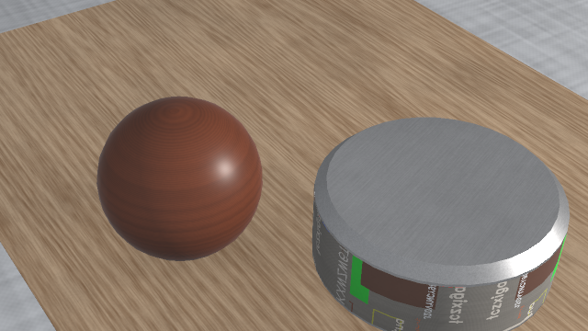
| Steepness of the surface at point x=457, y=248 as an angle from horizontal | 0 degrees |
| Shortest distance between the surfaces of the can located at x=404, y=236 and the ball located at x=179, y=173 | 2 centimeters |
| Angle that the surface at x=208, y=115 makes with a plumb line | 67 degrees |
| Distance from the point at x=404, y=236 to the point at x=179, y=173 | 7 centimeters |
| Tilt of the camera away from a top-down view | 52 degrees |
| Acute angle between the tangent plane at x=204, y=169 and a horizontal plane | 50 degrees |
